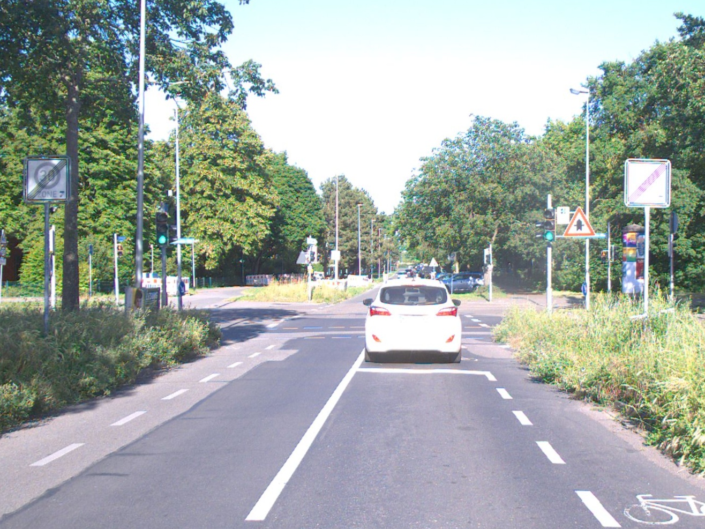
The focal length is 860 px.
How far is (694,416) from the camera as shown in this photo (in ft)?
24.4

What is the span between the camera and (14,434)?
30.5ft

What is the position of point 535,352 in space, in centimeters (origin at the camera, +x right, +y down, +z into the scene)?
(302, 139, 1412)

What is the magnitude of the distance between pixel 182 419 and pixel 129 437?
3.56 ft

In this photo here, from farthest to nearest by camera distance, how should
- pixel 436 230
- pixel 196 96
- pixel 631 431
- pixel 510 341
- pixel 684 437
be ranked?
pixel 436 230 > pixel 196 96 > pixel 510 341 > pixel 631 431 > pixel 684 437

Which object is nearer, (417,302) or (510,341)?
(417,302)

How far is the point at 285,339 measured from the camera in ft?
72.1

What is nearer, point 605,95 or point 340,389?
point 340,389

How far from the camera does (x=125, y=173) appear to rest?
64.3 m

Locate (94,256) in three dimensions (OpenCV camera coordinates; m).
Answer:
(-14.96, -0.42, 51.55)

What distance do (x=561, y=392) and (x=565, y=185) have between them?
56119 mm

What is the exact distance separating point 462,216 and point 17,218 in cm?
3157

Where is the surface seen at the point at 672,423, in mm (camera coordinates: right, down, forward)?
(3067, 1447, 8078)

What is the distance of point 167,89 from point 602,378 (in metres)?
12.8

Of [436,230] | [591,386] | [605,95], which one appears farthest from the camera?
[605,95]

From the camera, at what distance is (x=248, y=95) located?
20337mm

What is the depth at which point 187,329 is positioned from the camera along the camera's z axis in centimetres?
1640

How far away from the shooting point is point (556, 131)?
66020 millimetres

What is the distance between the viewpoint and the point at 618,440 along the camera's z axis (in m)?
8.32

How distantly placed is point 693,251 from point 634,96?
39.4 feet

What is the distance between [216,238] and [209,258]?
6.95 feet

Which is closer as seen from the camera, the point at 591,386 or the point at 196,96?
the point at 591,386

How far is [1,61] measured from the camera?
16.7 m
